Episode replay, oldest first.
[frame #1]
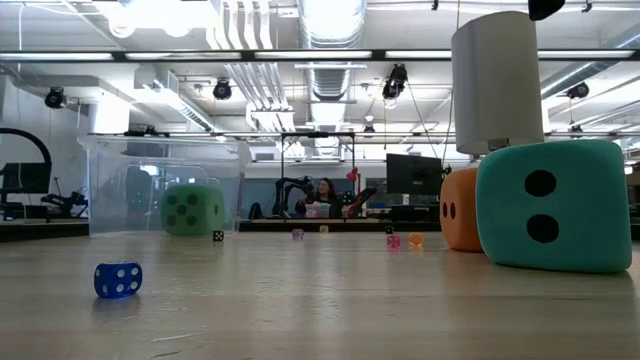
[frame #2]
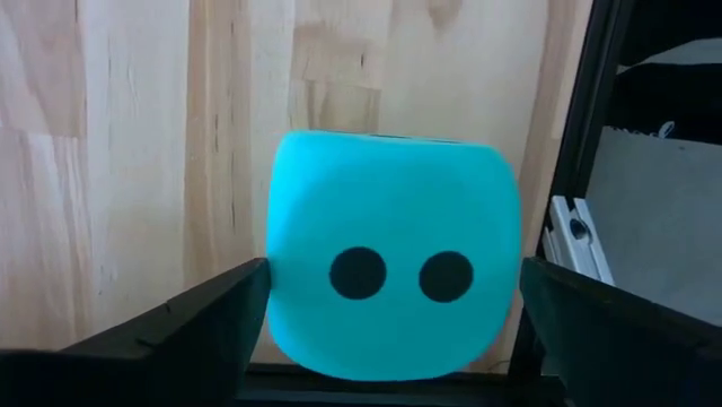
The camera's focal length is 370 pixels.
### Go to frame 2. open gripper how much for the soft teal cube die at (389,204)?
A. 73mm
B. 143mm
A.

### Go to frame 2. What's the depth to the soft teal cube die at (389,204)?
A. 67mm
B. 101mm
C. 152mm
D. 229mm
B.

